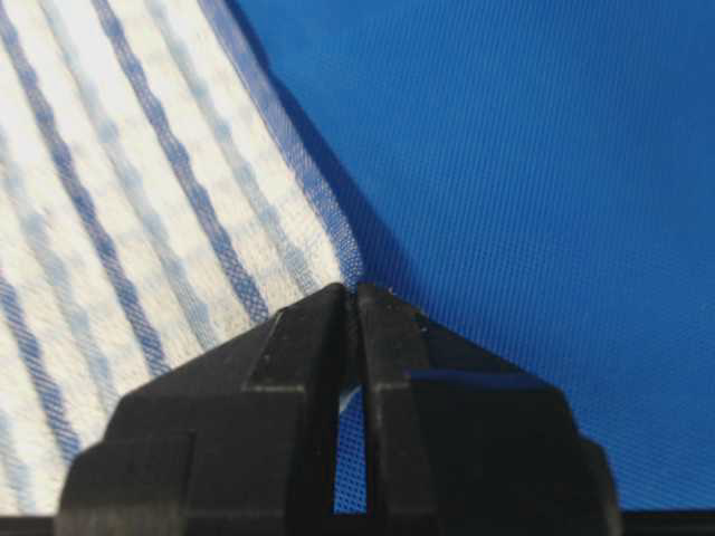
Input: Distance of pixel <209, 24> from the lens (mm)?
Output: 190 mm.
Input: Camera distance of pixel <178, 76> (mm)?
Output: 191 mm.
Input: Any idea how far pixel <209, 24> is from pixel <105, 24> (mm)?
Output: 27 mm.
